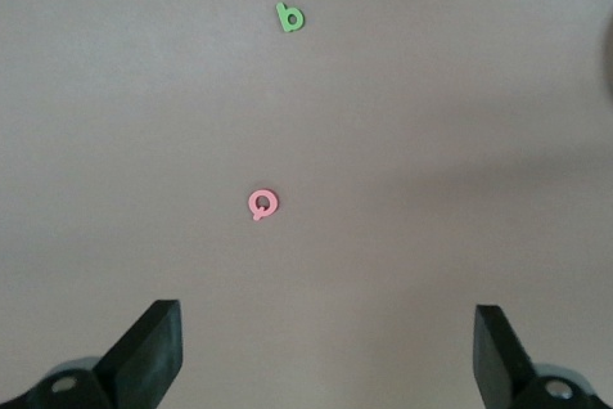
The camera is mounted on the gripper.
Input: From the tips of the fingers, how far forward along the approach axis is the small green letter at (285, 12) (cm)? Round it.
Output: 40 centimetres
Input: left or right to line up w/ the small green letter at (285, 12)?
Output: left
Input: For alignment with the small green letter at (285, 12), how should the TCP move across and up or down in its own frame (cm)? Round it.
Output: 7 centimetres to the left, then 17 centimetres up
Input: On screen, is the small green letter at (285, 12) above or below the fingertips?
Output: above
